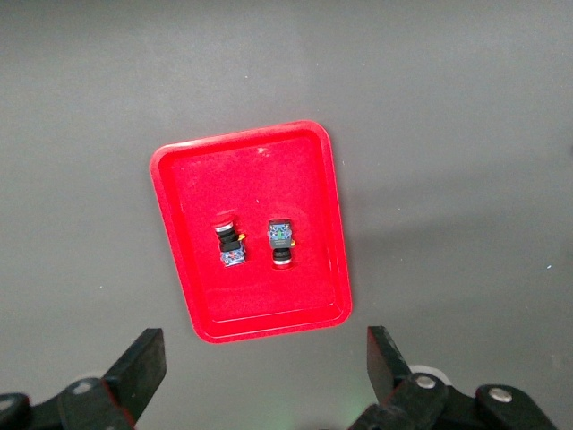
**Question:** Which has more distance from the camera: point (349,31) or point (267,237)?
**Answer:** Point (267,237)

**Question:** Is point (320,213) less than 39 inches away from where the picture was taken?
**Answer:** Yep

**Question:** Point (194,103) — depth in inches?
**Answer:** 19.9 inches

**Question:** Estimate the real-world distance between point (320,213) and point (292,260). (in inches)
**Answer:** 3.5 inches

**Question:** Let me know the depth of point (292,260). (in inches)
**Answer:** 22.2 inches

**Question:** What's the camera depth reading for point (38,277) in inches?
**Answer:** 22.7 inches

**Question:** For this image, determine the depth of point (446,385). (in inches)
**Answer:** 4.1 inches

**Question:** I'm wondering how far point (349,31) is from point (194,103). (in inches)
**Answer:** 9.5 inches

